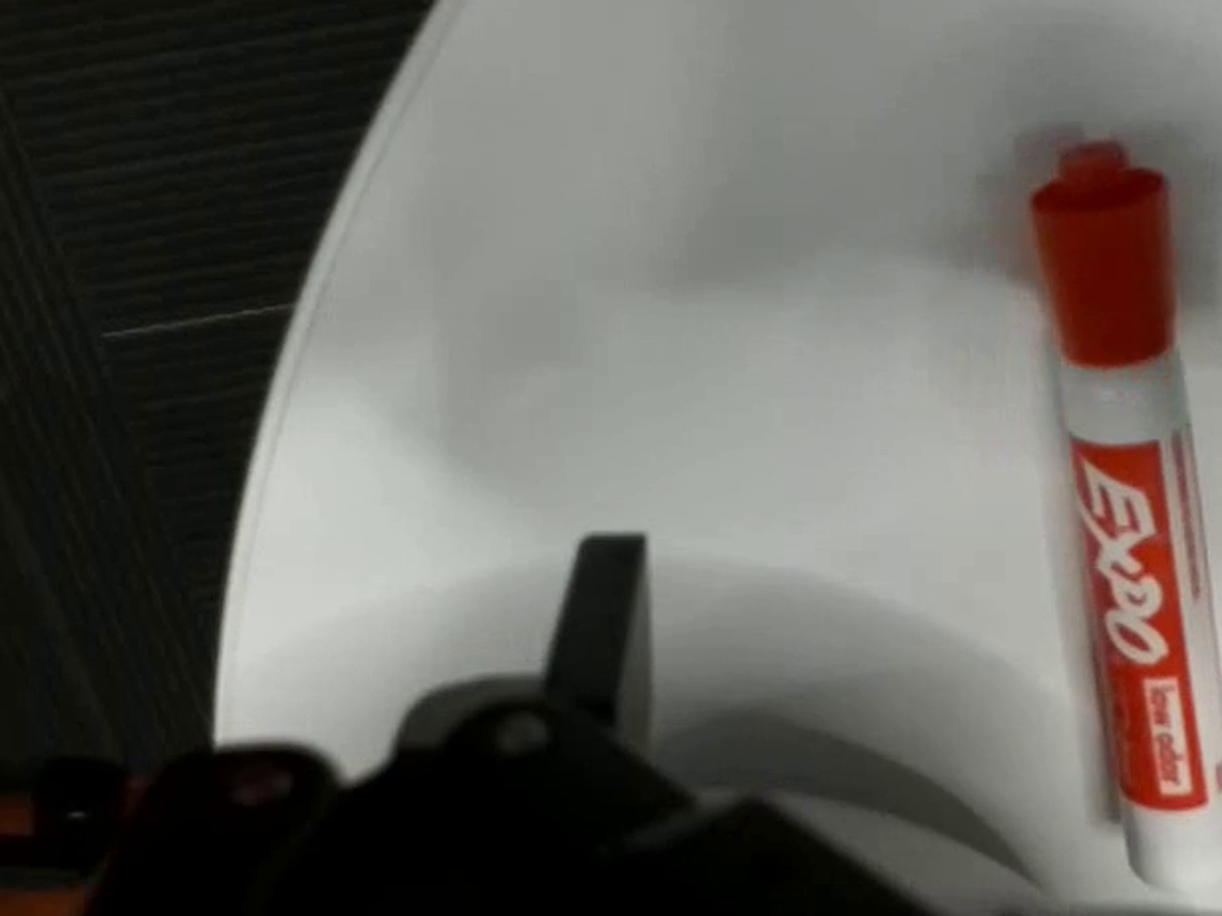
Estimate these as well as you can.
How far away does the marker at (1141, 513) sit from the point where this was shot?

20.7 centimeters

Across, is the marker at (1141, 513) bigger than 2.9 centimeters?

no

